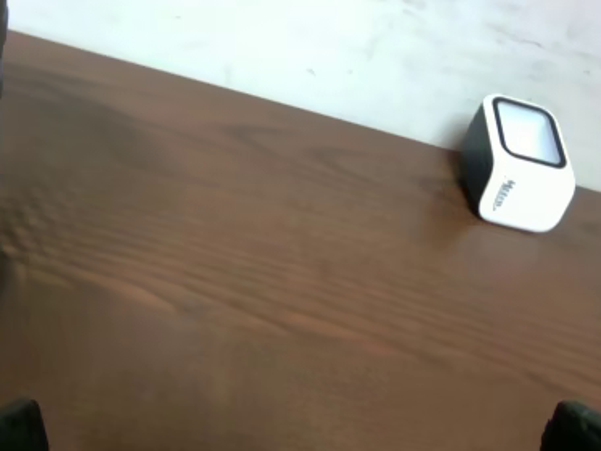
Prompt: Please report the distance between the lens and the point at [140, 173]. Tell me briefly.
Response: I'd estimate 40.3 cm.

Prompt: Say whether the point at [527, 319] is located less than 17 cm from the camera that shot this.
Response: No

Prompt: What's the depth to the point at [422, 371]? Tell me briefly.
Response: It's roughly 32.6 cm from the lens.

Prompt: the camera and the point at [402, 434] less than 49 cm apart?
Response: Yes

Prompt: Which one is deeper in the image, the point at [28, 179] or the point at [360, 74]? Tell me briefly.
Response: The point at [360, 74], it's more distant.

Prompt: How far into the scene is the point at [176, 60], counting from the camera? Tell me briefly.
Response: The depth is 56.0 cm.

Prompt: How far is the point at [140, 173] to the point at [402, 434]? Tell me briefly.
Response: 26.5 cm or so.

